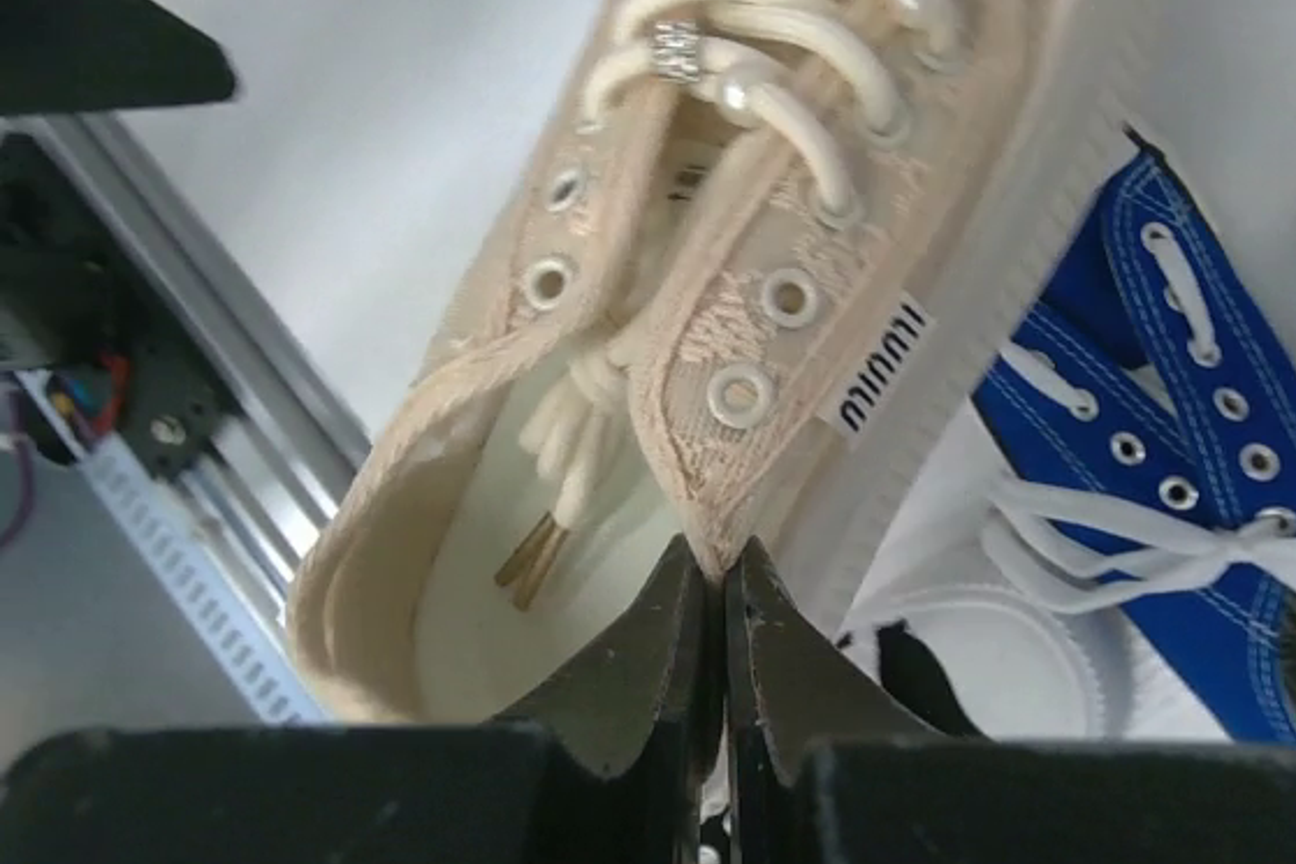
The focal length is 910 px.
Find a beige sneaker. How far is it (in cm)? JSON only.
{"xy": [817, 167], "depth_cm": 13.3}
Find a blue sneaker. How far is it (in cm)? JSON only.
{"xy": [1176, 487], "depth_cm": 24.5}
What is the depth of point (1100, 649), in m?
0.28
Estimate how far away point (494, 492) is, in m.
0.16
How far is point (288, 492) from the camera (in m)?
0.45
